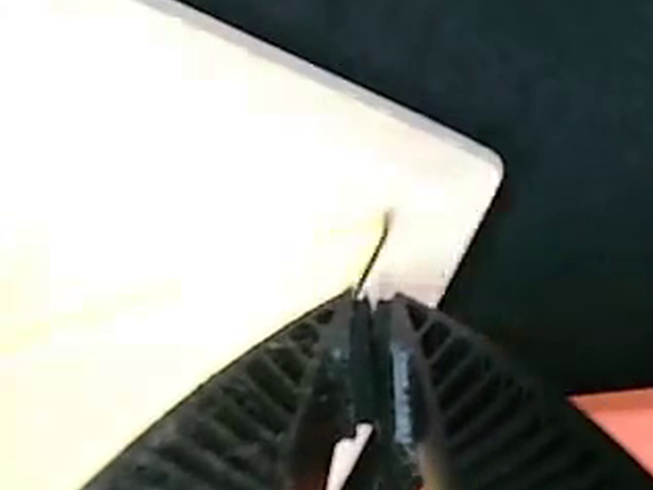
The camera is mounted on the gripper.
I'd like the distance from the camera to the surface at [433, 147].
About 123 millimeters

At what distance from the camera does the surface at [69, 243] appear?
About 134 millimeters

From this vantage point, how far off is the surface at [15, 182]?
About 132 millimeters

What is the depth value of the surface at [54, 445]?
About 142 millimeters

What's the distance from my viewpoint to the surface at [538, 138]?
About 126 millimeters

